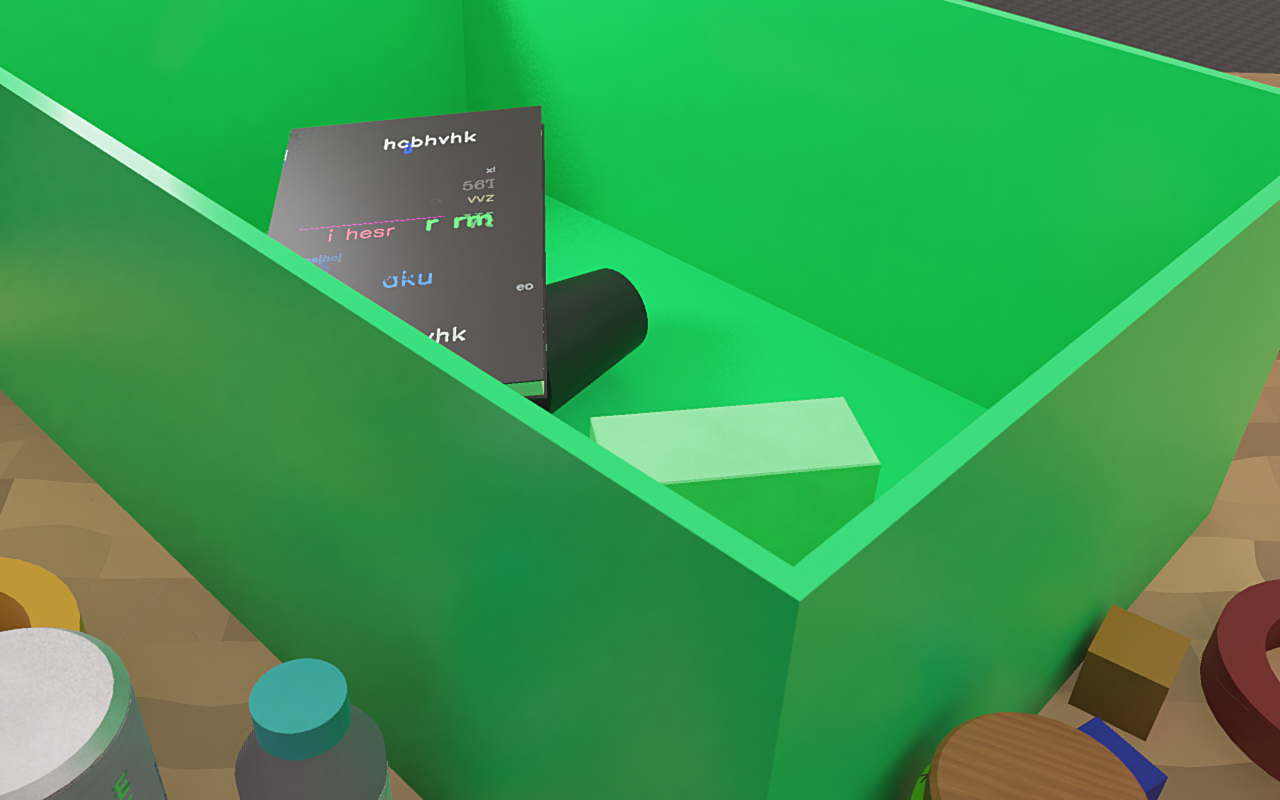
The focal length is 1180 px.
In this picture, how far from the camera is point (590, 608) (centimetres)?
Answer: 31.4 centimeters
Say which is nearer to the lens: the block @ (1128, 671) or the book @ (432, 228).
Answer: the block
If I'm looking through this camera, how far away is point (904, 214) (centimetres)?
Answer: 67.0 centimeters
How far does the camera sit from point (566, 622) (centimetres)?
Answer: 32.6 centimeters
